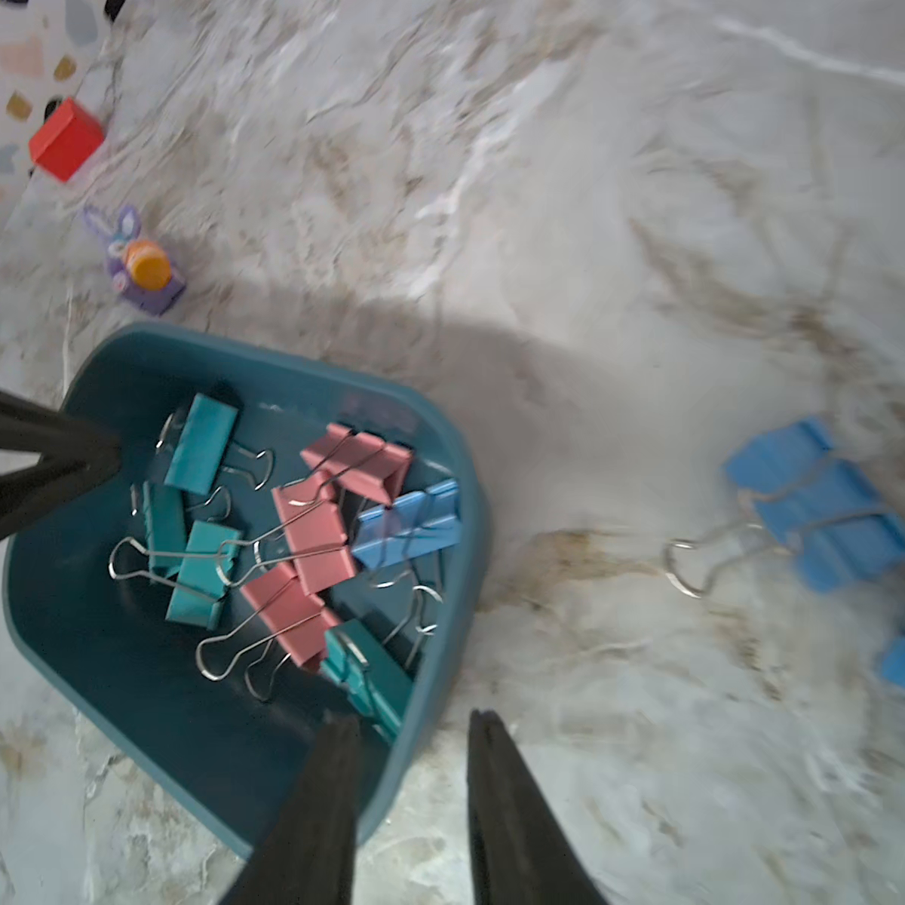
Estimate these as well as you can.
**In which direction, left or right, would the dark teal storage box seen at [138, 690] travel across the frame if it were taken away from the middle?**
left

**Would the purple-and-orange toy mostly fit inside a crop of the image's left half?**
yes

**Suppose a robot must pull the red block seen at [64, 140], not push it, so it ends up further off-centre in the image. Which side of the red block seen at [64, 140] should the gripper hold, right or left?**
left

